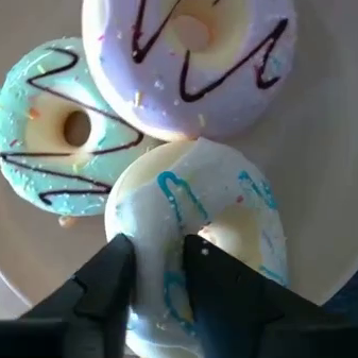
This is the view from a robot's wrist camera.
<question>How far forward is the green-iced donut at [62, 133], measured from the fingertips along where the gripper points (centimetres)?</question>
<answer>5.5 cm.</answer>
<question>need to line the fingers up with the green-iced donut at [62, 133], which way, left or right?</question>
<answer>Left.</answer>
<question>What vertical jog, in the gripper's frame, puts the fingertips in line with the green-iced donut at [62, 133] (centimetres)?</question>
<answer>Up by 2.9 cm.</answer>
